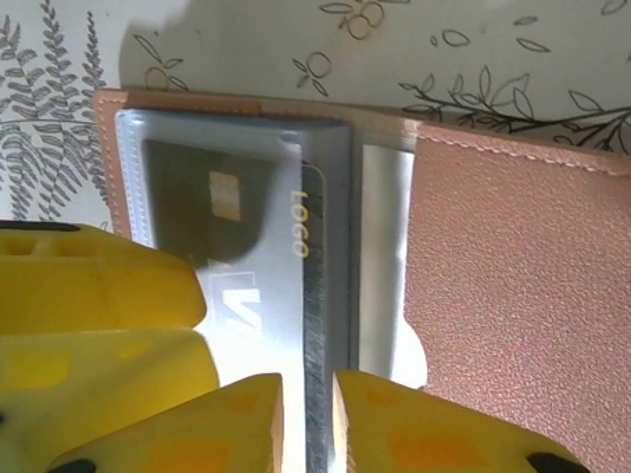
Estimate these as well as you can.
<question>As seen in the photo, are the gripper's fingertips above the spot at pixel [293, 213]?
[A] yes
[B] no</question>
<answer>B</answer>
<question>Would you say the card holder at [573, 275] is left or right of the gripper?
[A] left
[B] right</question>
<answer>B</answer>
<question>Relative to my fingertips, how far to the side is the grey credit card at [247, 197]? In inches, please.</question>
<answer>0.5 in to the left.</answer>
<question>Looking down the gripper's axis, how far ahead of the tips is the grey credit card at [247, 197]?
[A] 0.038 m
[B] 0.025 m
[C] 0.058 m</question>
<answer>A</answer>
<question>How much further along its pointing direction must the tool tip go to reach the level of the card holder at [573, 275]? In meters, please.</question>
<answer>0.008 m.</answer>
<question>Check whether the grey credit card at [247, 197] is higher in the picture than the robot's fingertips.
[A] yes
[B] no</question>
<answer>A</answer>
